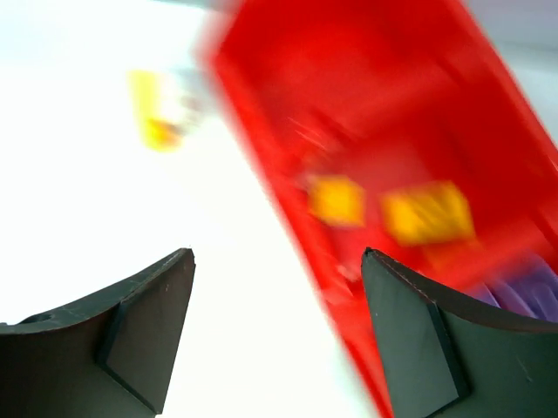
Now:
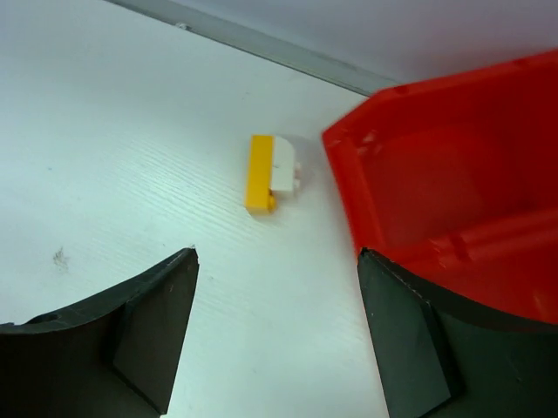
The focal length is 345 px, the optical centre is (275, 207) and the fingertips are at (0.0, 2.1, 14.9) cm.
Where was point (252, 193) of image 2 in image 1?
[150, 131]
